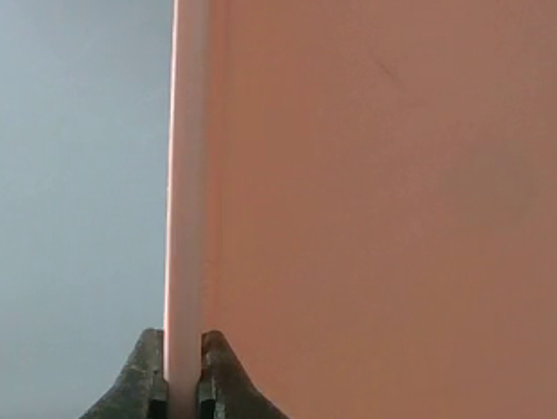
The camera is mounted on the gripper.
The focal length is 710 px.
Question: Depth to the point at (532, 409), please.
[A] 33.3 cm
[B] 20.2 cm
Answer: B

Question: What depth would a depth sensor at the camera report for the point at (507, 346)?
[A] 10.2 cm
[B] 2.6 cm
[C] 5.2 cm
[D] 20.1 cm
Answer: D

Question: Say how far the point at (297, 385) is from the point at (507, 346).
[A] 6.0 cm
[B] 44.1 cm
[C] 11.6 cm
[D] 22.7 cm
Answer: A

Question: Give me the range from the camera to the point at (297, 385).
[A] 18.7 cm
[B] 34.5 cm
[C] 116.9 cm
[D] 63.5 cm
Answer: A

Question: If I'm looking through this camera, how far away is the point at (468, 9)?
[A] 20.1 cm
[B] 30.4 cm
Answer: A

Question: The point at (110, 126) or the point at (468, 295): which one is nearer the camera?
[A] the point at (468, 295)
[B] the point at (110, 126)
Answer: A

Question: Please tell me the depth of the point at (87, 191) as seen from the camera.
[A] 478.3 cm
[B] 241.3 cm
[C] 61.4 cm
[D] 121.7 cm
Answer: C

